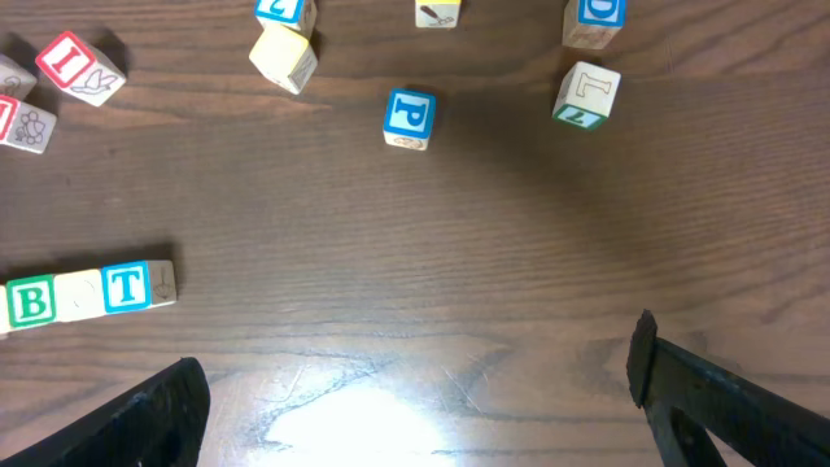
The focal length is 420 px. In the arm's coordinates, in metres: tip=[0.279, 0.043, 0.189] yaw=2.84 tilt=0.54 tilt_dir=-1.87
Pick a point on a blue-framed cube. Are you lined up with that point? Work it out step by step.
Blue-framed cube: at (410, 109)
Going straight down, the gripper lands at: (413, 314)
Error right in the image: about -0.002 m
Error up in the image: about 0.134 m
Image right, in the arm's axes = (cos(yaw), sin(yaw)) = (cos(2.84), sin(2.84)) = (-0.955, 0.297)
Image up, in the arm's axes = (-sin(yaw), cos(yaw)) = (-0.297, -0.955)
Move = error right * image right + error up * image up = -0.002 * (-0.955, 0.297) + 0.134 * (-0.297, -0.955) = (-0.038, -0.129) m
Goal = tip + move = (0.279, 0.043) + (-0.038, -0.129) = (0.241, -0.086) m
Distance to move = sqrt((-0.038)^2 + (-0.129)^2) = 0.134 m
Lined up (within 0.02 m)? 0.134 >= 0.02, so no
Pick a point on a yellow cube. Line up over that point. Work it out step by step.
Yellow cube: at (283, 57)
Going straight down, the gripper lands at: (413, 314)
Error right in the image: about -0.086 m
Error up in the image: about 0.168 m
Image right, in the arm's axes = (cos(yaw), sin(yaw)) = (cos(2.84), sin(2.84)) = (-0.955, 0.297)
Image up, in the arm's axes = (-sin(yaw), cos(yaw)) = (-0.297, -0.955)
Move = error right * image right + error up * image up = -0.086 * (-0.955, 0.297) + 0.168 * (-0.297, -0.955) = (0.032, -0.186) m
Goal = tip + move = (0.279, 0.043) + (0.032, -0.186) = (0.311, -0.143) m
Distance to move = sqrt(0.032^2 + (-0.186)^2) = 0.189 m
Lined up before the move (within 0.02 m)? 0.189 >= 0.02, so no
